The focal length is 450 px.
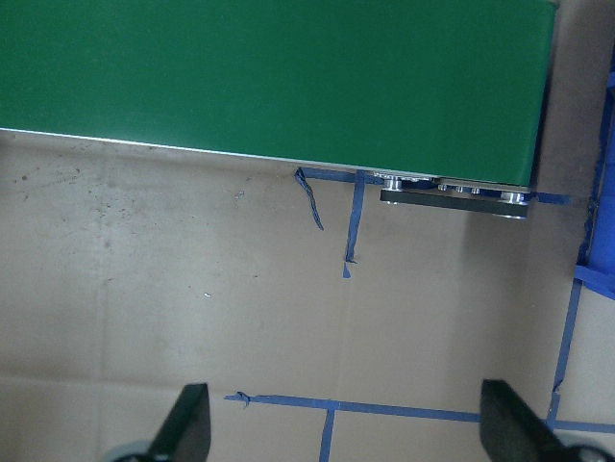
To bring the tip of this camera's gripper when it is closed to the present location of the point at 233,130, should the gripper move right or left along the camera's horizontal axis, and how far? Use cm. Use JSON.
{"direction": "left", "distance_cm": 7.5}

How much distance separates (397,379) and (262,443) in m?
0.159

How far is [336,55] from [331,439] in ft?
1.256

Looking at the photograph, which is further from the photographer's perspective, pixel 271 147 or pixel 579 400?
pixel 579 400

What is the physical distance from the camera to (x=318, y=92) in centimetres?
36.7

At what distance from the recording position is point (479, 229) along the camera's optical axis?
453 mm

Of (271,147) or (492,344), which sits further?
(492,344)

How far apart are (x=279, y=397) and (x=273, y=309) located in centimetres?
9.5

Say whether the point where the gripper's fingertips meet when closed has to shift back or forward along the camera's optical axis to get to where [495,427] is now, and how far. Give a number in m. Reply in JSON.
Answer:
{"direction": "back", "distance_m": 0.026}

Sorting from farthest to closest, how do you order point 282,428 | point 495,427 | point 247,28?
1. point 282,428
2. point 247,28
3. point 495,427

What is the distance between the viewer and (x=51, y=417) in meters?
0.469

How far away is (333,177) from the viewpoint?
0.444m

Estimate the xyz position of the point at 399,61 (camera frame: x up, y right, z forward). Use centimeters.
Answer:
(13.9, 7.3, 36.5)

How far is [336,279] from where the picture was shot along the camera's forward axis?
457 mm

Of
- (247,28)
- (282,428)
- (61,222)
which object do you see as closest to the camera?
(247,28)

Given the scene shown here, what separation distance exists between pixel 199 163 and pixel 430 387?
33.3 centimetres

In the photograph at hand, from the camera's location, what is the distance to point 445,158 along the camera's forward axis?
374 millimetres

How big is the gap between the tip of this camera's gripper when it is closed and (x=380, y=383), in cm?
33.3

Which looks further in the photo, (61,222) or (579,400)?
(579,400)

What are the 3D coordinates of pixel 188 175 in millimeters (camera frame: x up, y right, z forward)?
(55, -119, 441)

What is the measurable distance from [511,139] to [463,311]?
0.184 metres

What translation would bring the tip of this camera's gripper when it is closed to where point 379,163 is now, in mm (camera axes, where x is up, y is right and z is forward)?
(114, 46, 213)

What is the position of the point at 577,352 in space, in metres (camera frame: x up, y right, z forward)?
(-0.129, 0.283, 0.471)

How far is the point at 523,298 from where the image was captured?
463mm

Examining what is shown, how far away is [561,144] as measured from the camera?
0.444 meters

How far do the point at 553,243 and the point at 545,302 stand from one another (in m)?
0.063

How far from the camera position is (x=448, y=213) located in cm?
45.1
